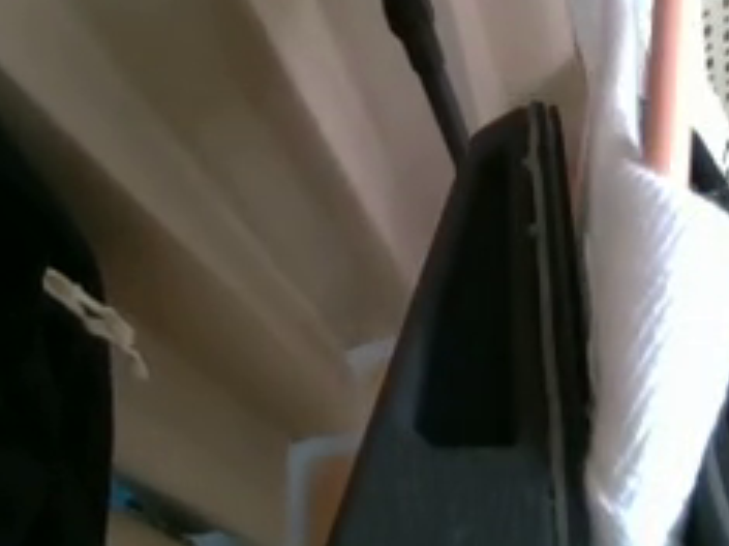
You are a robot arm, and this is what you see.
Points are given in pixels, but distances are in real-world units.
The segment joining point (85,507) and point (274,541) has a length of 0.823 metres.
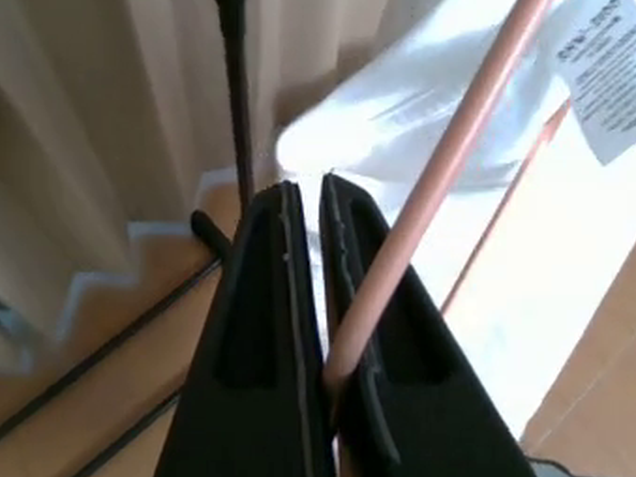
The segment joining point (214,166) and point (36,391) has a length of 0.572 metres.
